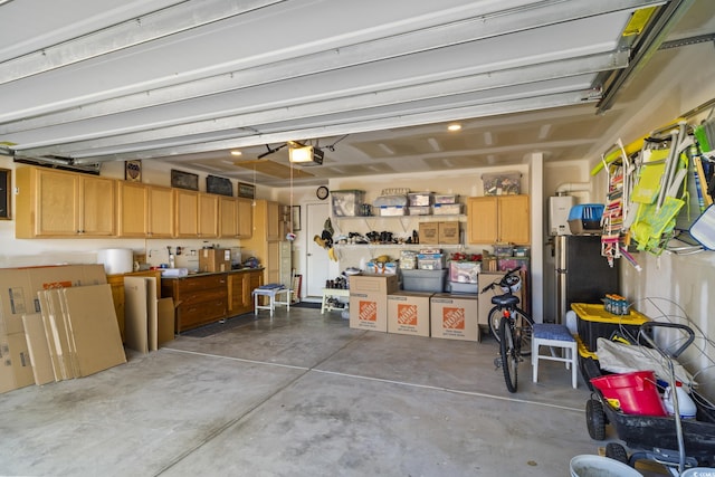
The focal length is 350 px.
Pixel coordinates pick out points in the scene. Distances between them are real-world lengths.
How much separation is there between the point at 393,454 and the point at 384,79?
2266 mm

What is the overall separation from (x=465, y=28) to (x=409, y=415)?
2558 millimetres

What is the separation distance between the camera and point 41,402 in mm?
2975

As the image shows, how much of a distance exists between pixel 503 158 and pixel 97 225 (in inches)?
217

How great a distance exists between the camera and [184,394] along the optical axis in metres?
3.09

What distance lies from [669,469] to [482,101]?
7.40 feet

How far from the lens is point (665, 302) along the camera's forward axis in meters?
2.81

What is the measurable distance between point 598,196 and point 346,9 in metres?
4.80

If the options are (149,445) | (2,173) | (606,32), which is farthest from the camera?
(2,173)

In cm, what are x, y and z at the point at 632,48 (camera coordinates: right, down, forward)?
(131, -90, 168)

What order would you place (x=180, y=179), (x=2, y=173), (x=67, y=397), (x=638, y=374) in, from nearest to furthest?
(x=638, y=374)
(x=67, y=397)
(x=2, y=173)
(x=180, y=179)

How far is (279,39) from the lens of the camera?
5.13ft

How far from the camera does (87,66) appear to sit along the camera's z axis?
1.92 metres

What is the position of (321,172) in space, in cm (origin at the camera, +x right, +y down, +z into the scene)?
(-63, -115, 618)

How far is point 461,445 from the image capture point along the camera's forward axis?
7.64ft

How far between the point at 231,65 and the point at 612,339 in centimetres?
321

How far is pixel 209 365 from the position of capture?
3811mm

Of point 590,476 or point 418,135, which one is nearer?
point 590,476

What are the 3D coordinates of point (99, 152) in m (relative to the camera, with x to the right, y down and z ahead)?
(-2.74, -0.92, 3.77)

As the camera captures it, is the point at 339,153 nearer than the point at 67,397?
No

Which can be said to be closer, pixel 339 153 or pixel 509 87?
pixel 509 87

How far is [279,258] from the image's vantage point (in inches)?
291

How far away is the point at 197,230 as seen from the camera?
5.71 meters
